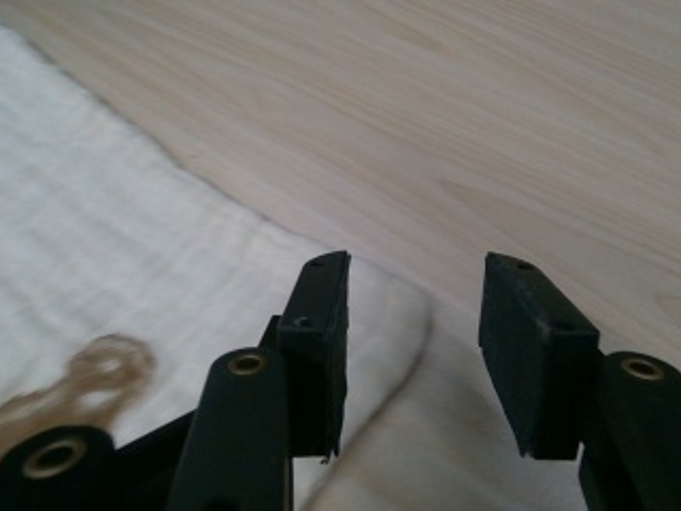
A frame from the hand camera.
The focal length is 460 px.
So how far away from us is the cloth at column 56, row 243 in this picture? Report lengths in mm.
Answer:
161 mm
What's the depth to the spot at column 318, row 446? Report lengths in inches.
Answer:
3 in
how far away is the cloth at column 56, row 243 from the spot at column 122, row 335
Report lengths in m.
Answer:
0.04 m
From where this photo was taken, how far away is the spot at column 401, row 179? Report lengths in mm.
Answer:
158 mm
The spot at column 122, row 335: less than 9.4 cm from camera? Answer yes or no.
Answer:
no
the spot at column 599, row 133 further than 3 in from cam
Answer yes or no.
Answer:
yes
